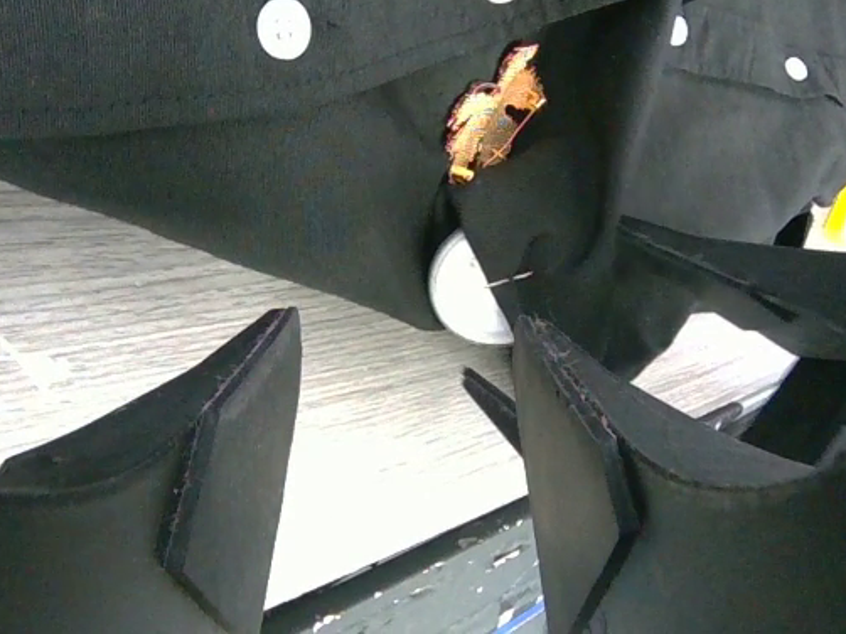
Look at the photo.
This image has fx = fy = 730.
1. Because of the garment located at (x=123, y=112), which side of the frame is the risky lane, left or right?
left
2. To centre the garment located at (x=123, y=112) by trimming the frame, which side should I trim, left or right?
right
